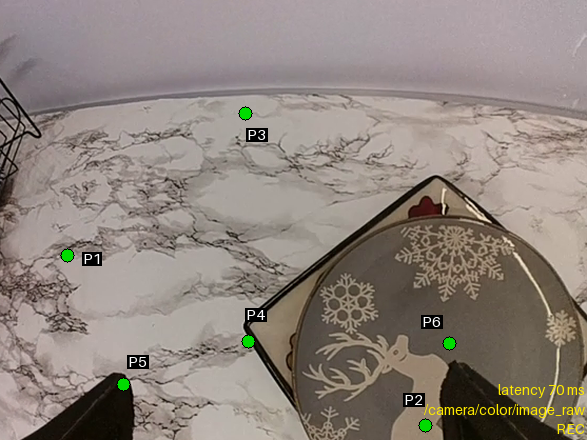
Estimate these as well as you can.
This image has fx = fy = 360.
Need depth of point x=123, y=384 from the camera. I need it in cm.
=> 9.0
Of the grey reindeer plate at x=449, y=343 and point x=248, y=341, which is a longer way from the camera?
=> point x=248, y=341
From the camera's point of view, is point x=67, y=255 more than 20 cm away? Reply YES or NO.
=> YES
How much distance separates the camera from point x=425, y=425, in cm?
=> 20.6
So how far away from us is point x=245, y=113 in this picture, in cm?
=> 41.6
